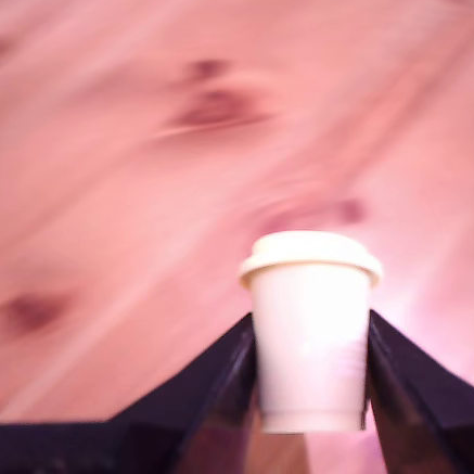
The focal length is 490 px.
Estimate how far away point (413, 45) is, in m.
0.274
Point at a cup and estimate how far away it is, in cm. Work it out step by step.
Location: (309, 281)
Opposite edges: (310, 231), (310, 431)
Size in pixels = 431 - 231 = 200 px
Physical size ≈ 4.1 cm
Distance from the camera = focal length × physical size / size in pixels = 490 × 4.1 / 200 = 10.0 cm
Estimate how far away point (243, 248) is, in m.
0.222
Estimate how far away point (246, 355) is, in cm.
11.1
